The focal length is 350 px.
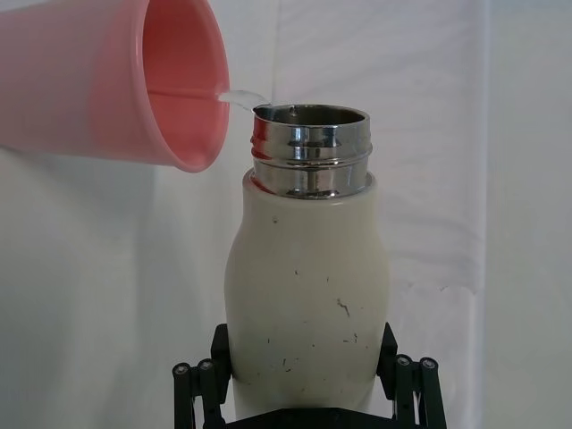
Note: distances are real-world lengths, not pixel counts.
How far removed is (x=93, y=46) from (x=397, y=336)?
0.438 meters

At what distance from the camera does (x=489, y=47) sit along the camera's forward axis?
0.454m

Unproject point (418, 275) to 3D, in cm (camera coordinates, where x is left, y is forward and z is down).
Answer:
(-16.4, 44.2, 7.0)

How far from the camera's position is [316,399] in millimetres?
139

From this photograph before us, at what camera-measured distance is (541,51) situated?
53.0 centimetres

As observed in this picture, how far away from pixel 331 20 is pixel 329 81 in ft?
0.316

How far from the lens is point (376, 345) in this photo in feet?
0.470

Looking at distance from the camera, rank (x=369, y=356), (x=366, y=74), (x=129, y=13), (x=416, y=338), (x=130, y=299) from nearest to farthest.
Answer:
1. (x=129, y=13)
2. (x=369, y=356)
3. (x=130, y=299)
4. (x=416, y=338)
5. (x=366, y=74)

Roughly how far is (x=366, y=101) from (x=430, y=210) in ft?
0.566

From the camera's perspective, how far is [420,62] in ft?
1.544

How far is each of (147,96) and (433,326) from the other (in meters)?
0.430

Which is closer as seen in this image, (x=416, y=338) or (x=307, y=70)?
(x=416, y=338)

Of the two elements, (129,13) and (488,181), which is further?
(488,181)

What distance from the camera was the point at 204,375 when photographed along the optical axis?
14.6 cm

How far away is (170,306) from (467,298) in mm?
349

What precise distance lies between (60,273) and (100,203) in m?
0.042

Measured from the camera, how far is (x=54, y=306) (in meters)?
0.162

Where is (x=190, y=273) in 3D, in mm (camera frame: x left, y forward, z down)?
(80, 289, 44)

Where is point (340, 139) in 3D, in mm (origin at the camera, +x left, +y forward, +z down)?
(-16, 108, -25)

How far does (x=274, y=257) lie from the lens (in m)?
0.120

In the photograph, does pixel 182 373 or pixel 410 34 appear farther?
pixel 410 34

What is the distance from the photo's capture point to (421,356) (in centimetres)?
43.2

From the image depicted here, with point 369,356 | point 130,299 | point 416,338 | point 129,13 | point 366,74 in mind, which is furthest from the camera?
point 366,74
